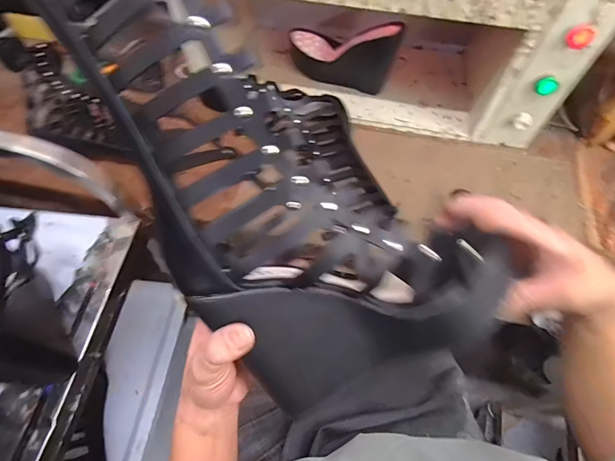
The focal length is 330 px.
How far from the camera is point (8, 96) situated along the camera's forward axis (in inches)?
29.27

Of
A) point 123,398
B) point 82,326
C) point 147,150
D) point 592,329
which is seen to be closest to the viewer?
point 147,150

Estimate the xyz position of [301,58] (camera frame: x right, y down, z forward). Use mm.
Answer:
(-15, -397, 760)

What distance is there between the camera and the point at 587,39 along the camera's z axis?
1.523 ft

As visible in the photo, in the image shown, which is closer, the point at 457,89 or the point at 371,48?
the point at 371,48

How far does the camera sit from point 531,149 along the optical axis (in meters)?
0.636

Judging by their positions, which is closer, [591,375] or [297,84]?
[591,375]

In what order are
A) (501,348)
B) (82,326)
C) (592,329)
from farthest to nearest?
(501,348) > (82,326) > (592,329)

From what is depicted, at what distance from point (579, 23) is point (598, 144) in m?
0.293

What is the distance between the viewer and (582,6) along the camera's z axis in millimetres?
440

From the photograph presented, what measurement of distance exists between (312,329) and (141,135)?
0.187m

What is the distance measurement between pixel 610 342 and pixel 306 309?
11.30 inches

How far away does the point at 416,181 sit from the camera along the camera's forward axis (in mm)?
607

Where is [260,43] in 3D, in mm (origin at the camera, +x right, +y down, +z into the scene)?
(-109, -433, 762)

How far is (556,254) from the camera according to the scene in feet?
0.852

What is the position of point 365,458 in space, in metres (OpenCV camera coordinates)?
(0.065, 0.255, 0.368)

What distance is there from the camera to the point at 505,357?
1.061 m

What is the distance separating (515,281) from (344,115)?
462mm

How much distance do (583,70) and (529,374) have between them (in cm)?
90.8

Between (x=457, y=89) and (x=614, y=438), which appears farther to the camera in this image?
(x=457, y=89)

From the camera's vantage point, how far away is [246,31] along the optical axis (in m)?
0.748

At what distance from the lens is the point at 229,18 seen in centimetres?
73.2

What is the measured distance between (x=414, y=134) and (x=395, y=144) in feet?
0.183
